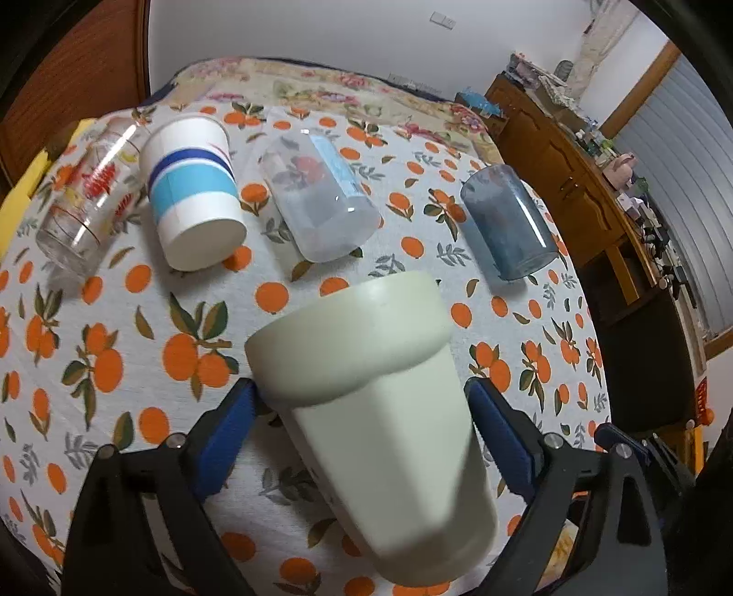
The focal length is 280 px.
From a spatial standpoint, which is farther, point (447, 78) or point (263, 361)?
point (447, 78)

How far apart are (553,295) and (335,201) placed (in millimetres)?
269

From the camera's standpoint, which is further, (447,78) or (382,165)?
(447,78)

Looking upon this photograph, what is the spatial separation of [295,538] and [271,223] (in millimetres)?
203

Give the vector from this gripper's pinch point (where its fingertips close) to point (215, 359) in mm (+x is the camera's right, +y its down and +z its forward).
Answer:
(-83, -4, 9)

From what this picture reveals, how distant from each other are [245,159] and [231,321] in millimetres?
147

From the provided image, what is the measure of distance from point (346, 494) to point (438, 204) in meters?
0.254

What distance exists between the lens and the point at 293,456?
133mm

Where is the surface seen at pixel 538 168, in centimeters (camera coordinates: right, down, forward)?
(99.6, -77.3, 124.3)

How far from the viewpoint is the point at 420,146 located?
0.299 metres

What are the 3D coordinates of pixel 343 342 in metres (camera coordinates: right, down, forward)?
(-0.006, 0.011, 0.080)

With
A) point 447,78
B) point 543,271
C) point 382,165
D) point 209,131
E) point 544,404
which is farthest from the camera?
point 447,78

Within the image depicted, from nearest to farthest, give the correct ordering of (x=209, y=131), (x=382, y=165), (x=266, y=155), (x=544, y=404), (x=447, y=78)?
(x=209, y=131), (x=266, y=155), (x=544, y=404), (x=382, y=165), (x=447, y=78)

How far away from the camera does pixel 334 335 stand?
8.0 centimetres

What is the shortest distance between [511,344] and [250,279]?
0.209 m

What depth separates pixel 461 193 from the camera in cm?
25.5

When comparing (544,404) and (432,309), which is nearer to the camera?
(432,309)

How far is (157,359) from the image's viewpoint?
0.127 meters

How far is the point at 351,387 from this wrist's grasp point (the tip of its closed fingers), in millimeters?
51

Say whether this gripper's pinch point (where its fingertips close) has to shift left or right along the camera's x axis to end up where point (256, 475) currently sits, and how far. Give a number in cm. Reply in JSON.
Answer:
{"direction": "left", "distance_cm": 5.7}

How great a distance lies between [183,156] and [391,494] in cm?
18.6

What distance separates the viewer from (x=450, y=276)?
22.3cm

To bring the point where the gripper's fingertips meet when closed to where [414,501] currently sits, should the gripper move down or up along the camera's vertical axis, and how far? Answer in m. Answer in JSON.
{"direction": "down", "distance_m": 0.031}

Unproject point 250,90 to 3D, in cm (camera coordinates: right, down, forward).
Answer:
(-37.6, -70.9, 67.6)

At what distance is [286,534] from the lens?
111mm

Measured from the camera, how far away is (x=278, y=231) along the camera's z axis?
0.187m

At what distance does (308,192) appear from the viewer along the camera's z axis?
151 millimetres
